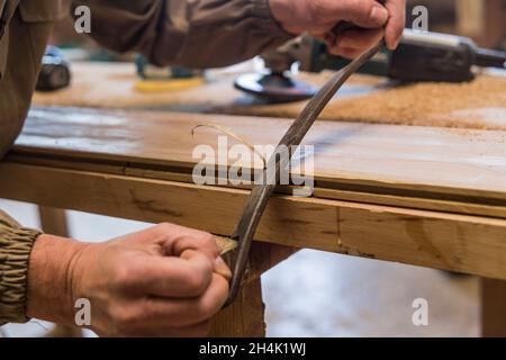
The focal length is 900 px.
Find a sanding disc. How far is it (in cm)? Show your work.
Location: (274, 87)
Endpoints: (234, 82), (315, 92)
Size in the image = √((315 - 234)² + (92 - 82)²) = 82 px
True size ≈ 11.5 cm
Distance = focal length · true size / size in the image = 900 · 11.5 / 82 = 126.2 cm
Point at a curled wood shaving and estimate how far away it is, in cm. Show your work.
Location: (234, 136)
Endpoints: (199, 124), (265, 161)
Size in the image = √((265 - 199)² + (161 - 124)²) = 76 px
True size ≈ 7.1 cm
Distance = focal length · true size / size in the image = 900 · 7.1 / 76 = 84.1 cm
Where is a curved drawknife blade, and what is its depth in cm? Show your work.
Location: (281, 163)
Endpoints: (225, 305), (380, 42)
Size in the image = √((380 - 225)² + (305 - 42)²) = 305 px
True size ≈ 27.2 cm
Distance = focal length · true size / size in the image = 900 · 27.2 / 305 = 80.3 cm
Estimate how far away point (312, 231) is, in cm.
82.5
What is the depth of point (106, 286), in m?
0.70
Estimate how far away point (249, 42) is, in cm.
117.9
